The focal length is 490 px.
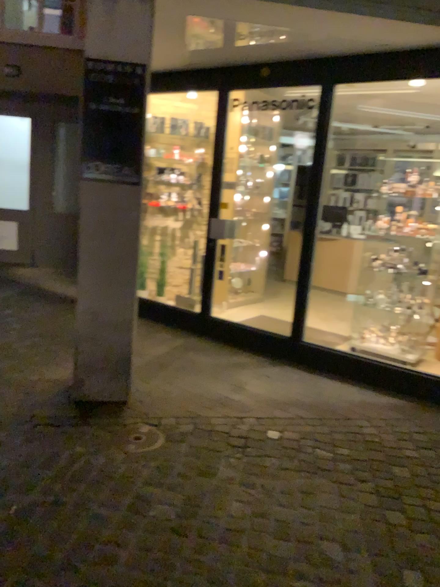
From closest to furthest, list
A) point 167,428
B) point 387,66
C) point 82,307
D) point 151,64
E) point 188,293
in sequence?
1. point 167,428
2. point 82,307
3. point 387,66
4. point 151,64
5. point 188,293

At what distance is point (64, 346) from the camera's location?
392cm

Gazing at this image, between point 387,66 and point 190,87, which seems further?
point 190,87

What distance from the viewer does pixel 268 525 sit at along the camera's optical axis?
6.76ft

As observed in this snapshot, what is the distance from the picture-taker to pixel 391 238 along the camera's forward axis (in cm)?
438

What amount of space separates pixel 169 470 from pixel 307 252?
2195 mm

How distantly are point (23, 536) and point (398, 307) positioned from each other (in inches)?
138

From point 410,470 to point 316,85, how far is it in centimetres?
282

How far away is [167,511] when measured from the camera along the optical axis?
2090mm

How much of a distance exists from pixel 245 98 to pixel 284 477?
3.11 meters

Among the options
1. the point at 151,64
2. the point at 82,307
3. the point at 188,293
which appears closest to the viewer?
the point at 82,307

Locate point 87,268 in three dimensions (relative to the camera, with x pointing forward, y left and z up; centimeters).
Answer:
(295, 79, 11)

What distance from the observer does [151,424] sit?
9.23 ft

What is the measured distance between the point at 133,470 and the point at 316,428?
1143 mm

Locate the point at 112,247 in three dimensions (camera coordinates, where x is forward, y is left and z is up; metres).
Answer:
(2.92, 0.64, 0.23)

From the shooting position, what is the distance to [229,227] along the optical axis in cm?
447

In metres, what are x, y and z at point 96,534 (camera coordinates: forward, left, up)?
(1.93, 0.48, -0.97)

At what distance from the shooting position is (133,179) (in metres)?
2.86

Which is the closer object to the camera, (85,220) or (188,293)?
(85,220)

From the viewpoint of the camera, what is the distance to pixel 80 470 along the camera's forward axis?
7.61 ft

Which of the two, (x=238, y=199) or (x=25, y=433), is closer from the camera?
(x=25, y=433)

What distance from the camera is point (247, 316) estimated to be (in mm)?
4543

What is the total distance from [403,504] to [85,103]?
2.65 metres
